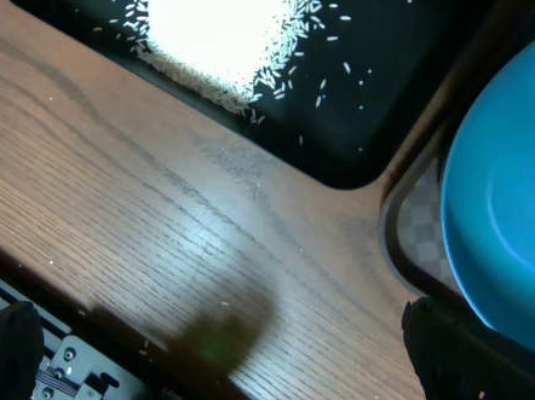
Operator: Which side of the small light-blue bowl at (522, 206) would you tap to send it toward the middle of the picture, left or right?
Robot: Right.
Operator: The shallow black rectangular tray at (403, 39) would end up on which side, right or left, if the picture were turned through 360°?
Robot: Right.
